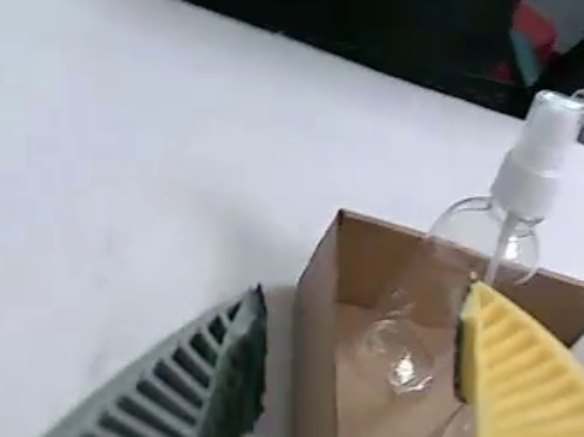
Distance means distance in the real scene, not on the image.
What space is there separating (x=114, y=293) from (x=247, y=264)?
0.207 feet

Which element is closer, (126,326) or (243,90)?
(126,326)

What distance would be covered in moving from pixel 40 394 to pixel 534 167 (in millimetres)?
203

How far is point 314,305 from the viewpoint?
0.338 m

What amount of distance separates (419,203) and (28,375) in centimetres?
22.0

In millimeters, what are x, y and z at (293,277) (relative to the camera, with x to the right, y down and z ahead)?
(1, 28, 377)

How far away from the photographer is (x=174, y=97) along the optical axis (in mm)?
439

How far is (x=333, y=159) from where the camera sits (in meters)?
0.438

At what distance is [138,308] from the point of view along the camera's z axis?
1.118 feet

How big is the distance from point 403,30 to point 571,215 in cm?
26.3

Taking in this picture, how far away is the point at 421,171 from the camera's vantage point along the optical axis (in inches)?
17.84

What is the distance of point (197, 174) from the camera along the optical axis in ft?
1.314

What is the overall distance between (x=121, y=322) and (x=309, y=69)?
0.230 metres

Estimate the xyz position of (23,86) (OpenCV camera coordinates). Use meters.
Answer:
(-0.140, -0.069, 0.408)

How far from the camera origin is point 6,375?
308 millimetres

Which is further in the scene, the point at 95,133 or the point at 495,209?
the point at 95,133

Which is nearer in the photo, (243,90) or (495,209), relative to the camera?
(495,209)

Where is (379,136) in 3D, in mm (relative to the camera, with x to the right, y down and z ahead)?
(53, -49, 466)

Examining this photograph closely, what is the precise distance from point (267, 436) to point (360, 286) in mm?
87

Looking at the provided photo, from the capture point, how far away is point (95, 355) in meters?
0.324

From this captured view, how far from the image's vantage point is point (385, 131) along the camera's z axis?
47.1cm
